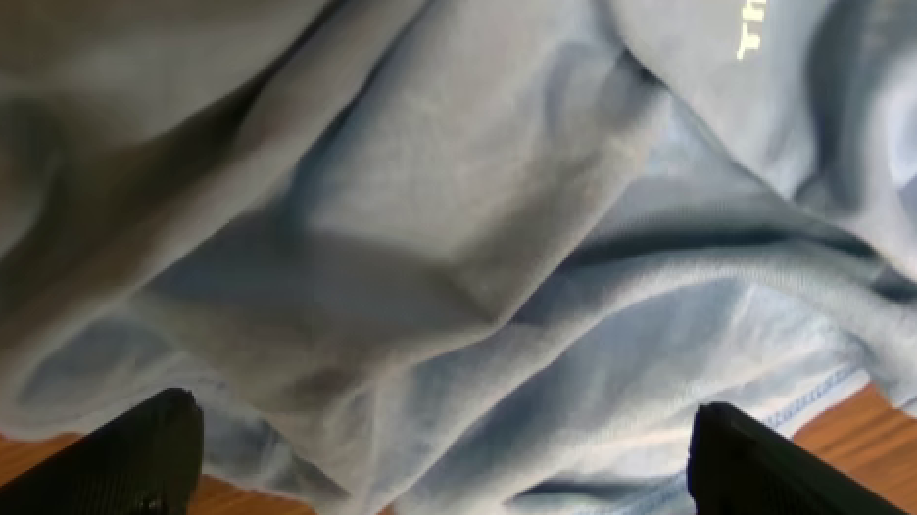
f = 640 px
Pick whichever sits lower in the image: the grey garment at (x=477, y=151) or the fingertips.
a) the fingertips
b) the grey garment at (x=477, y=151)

a)

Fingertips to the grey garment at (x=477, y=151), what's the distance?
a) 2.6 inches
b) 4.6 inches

a)

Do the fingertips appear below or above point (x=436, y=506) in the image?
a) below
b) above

b)

